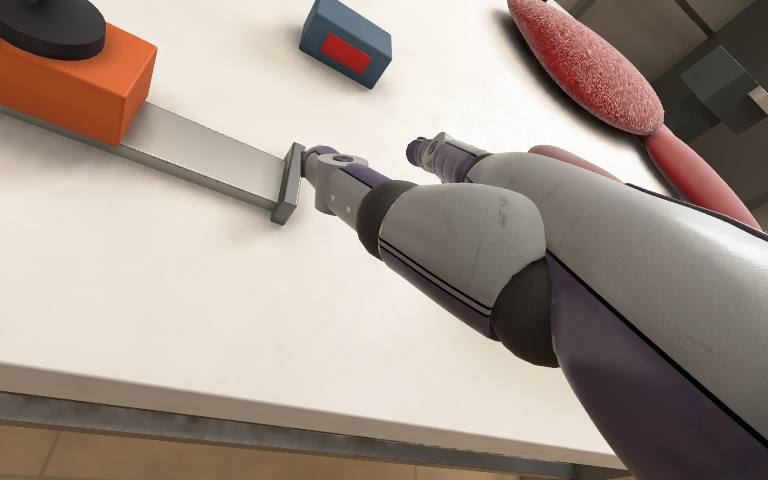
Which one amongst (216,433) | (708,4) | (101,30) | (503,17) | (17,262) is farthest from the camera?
(708,4)

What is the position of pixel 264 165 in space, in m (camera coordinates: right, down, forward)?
(-0.097, -0.061, 0.332)

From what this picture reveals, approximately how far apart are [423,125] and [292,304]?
0.34 metres

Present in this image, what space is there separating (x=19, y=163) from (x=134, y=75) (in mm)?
84

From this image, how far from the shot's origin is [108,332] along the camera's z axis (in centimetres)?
22.1

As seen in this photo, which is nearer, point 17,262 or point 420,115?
point 17,262

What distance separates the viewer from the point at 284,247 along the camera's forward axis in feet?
1.03

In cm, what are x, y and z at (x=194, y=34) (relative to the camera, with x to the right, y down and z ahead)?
(-18.0, -19.5, 38.8)

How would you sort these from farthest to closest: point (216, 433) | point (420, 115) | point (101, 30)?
point (216, 433) > point (420, 115) > point (101, 30)

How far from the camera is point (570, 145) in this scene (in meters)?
0.85

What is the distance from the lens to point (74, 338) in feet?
0.69

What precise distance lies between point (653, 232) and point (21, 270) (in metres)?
0.28

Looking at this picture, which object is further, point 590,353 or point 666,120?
point 666,120

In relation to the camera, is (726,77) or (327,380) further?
(726,77)

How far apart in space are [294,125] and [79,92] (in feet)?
0.61

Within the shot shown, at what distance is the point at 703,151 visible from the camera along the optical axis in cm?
356.1

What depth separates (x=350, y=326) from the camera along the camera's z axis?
1.017ft

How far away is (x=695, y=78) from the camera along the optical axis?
2429 mm

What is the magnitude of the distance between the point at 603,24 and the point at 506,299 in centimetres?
487.0

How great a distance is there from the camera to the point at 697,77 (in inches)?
95.29

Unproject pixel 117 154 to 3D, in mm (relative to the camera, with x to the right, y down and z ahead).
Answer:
(-181, -58, 278)

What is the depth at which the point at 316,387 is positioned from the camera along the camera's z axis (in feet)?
0.89

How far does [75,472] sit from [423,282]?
3.457ft
